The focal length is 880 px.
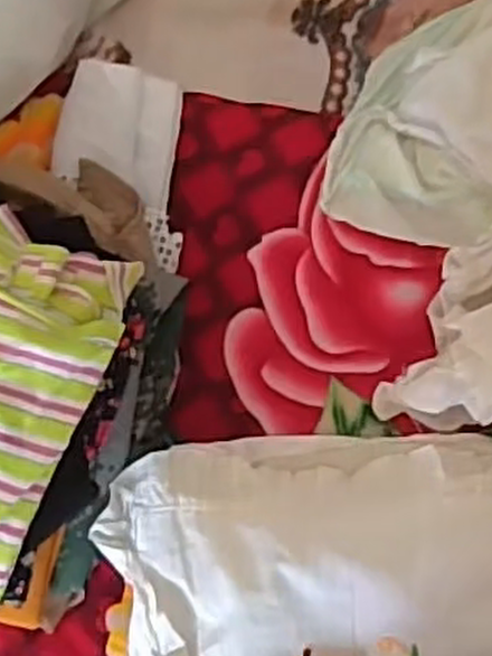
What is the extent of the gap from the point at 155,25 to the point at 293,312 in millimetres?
335

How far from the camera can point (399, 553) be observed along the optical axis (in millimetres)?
658

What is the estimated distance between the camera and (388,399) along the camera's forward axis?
71.5cm

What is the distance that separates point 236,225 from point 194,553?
0.909 feet

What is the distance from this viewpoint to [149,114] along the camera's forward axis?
29.47 inches

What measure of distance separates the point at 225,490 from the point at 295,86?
0.398 meters

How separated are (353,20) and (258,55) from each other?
0.097 metres

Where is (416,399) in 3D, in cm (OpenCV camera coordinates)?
(13.1, 5.4, 67.8)

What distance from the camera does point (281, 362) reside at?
73.9cm

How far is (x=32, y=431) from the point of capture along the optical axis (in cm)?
56.6

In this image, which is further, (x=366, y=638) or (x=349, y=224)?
(x=349, y=224)

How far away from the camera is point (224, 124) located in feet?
2.630

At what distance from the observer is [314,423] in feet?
2.375

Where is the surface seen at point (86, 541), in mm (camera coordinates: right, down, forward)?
(-122, 162, 676)

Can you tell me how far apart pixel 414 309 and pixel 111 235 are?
0.859ft

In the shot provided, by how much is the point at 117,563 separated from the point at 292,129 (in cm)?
40.0

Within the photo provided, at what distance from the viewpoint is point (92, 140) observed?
2.482 feet

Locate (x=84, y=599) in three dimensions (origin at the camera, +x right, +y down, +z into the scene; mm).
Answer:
(-133, 223, 731)

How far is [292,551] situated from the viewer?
2.169ft
